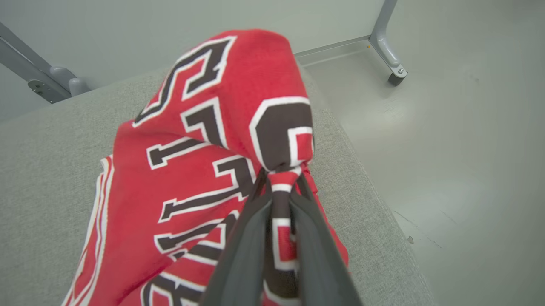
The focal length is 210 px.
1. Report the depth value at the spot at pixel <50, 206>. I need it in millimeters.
Estimated at 215 millimeters.
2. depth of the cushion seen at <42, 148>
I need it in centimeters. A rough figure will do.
Approximately 25 centimeters.
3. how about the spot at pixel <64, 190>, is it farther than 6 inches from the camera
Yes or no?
Yes.
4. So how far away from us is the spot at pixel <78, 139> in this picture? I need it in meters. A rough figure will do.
0.25 meters, roughly.
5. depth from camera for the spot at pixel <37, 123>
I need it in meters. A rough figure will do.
0.27 meters, roughly.
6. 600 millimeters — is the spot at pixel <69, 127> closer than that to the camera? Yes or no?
Yes.
